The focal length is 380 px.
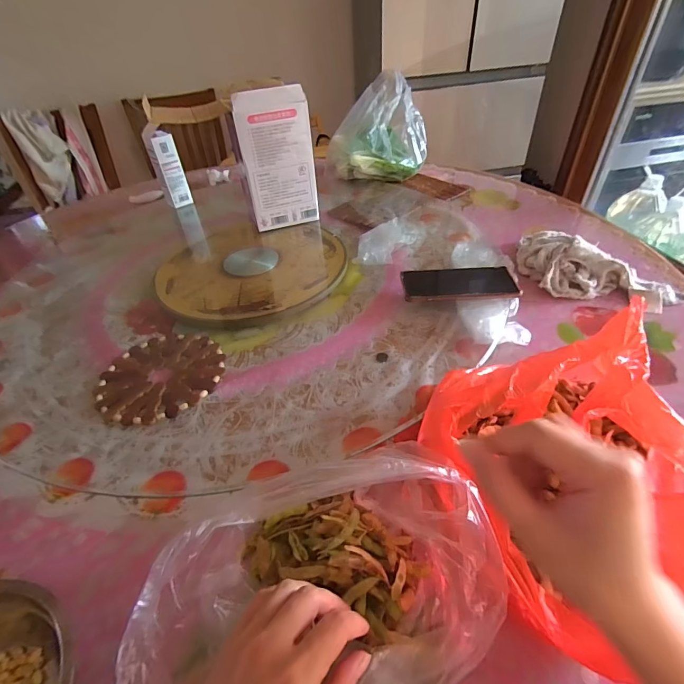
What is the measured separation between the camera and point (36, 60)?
143.1cm

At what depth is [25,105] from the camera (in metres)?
1.446

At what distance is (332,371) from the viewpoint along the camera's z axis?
1.591ft

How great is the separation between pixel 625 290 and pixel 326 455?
51.2 centimetres

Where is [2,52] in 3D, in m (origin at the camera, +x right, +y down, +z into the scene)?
(-1.241, -1.057, 1.372)

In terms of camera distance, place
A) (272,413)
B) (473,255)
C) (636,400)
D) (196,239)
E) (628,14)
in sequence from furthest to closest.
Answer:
1. (628,14)
2. (196,239)
3. (473,255)
4. (272,413)
5. (636,400)

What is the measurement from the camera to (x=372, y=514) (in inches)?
12.42

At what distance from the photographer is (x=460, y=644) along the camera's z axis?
25.4 centimetres

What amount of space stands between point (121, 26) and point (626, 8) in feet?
6.161

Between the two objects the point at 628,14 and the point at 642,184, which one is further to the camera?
the point at 642,184

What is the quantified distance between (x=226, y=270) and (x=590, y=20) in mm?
1602

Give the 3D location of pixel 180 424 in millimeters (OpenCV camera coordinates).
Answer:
(-187, 96, 434)

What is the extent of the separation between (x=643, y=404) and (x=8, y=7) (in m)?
2.182

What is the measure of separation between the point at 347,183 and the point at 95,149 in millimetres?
1273

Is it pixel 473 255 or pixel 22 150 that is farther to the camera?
pixel 22 150

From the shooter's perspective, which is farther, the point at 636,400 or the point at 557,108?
the point at 557,108

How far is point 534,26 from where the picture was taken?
181.4 centimetres

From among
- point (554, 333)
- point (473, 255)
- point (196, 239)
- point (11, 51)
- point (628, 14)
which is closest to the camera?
point (554, 333)

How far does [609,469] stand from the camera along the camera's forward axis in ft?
0.573

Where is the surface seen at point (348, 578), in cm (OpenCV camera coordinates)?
(0.5, 18.3, 29.1)

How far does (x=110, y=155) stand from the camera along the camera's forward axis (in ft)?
5.195

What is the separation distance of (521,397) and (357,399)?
7.68 inches

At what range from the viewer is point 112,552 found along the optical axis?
344 millimetres
